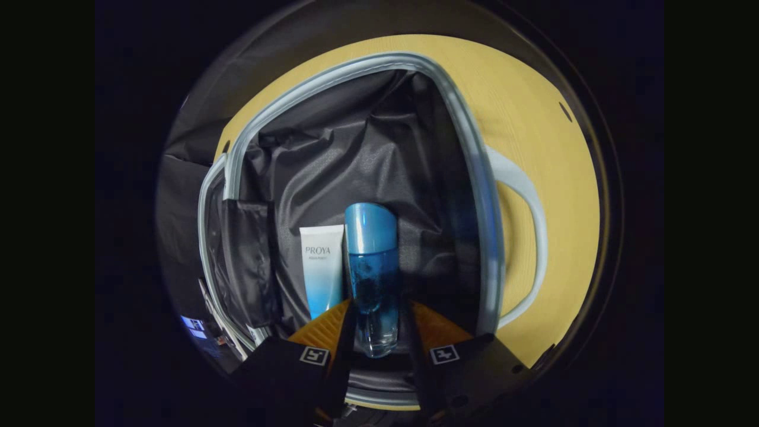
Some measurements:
(1) How wide does the blue bottle measure?
Solution: Probably around 0.036 metres.
